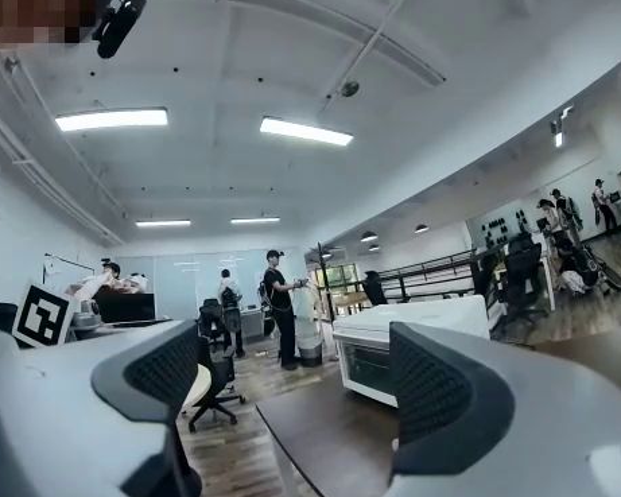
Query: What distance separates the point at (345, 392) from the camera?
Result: 67.5 centimetres
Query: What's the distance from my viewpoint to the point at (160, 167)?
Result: 312.9 centimetres
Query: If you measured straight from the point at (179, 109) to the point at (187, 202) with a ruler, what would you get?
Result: 284.3 centimetres
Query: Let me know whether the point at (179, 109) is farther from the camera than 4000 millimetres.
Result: no
